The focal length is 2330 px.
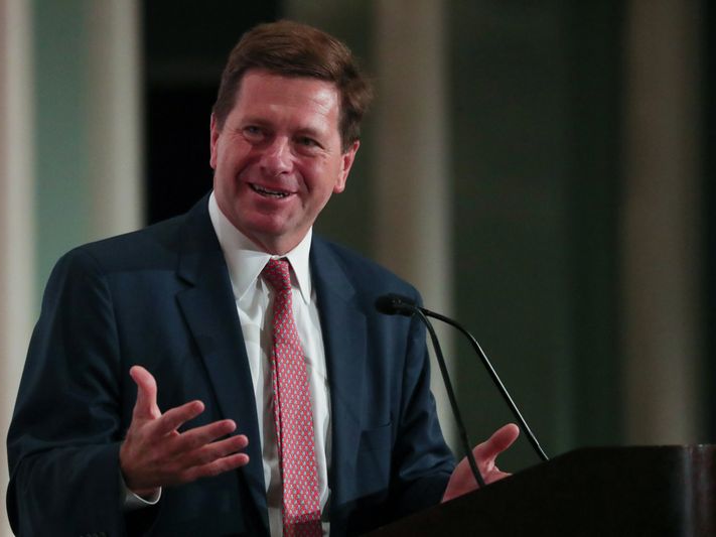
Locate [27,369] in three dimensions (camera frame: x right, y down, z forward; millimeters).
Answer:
(-527, 161, 3708)

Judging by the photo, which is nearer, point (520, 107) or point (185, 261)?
point (185, 261)

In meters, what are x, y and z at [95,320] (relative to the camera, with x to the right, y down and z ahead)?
(-0.42, 0.08, 3.68)

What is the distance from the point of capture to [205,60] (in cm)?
1122

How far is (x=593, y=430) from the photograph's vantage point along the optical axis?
36.4 ft

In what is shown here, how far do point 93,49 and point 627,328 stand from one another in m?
3.92

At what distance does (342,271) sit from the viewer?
4.39 meters

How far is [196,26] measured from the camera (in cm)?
1118

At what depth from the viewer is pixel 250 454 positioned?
12.1 feet

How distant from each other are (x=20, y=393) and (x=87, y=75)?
13.7ft

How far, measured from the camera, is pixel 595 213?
37.5 feet

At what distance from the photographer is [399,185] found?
9751 millimetres

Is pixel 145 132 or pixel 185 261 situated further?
pixel 145 132

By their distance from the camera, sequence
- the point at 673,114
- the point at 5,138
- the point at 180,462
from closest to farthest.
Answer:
the point at 180,462, the point at 5,138, the point at 673,114

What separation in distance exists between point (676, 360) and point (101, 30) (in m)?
3.81

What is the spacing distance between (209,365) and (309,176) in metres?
0.53

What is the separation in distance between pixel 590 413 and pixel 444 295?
170 cm

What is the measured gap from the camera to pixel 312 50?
13.7 ft

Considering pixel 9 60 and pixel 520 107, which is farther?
pixel 520 107

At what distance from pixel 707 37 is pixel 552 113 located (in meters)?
0.87

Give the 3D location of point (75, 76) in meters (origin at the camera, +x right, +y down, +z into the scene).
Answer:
(-0.94, -0.64, 7.72)

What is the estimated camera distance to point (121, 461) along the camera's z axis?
10.7 feet

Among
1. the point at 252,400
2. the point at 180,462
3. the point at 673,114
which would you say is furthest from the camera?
the point at 673,114
